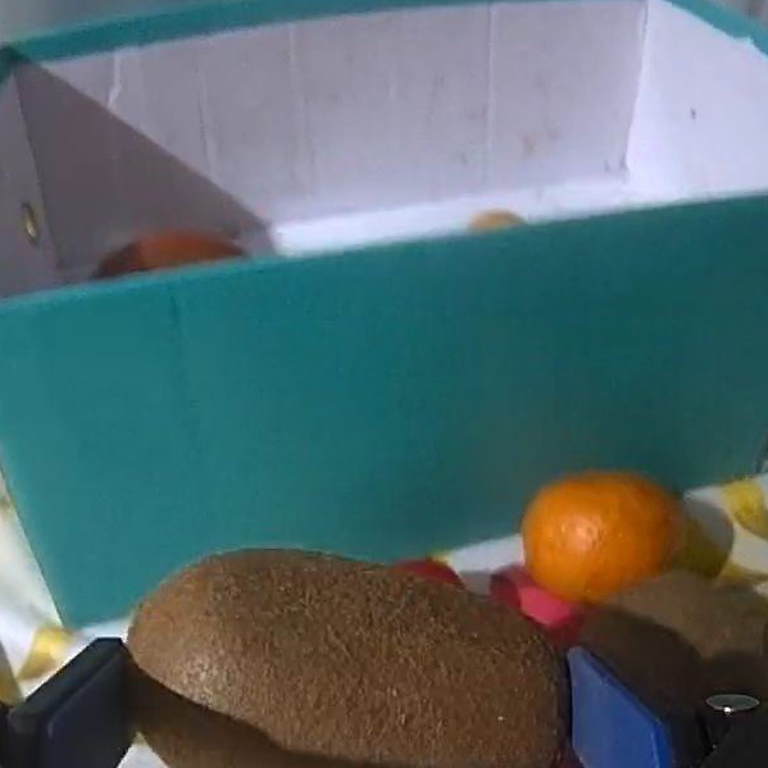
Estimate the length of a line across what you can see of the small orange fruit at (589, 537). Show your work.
Actual span: about 4.1 cm
Edges: (522, 537), (676, 537)
Span in pixels = 676 - 522 = 154 px
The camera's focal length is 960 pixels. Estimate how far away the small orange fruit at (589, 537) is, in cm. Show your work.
Distance = focal length * actual span / span in pixels = 960 * 4.1 / 154 = 25.6 cm
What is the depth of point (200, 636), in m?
0.132
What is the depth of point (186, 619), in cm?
13.4
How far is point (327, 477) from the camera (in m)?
0.244
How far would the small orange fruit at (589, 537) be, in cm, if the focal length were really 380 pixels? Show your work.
Distance = focal length * actual span / span in pixels = 380 * 4.1 / 154 = 10.1 cm
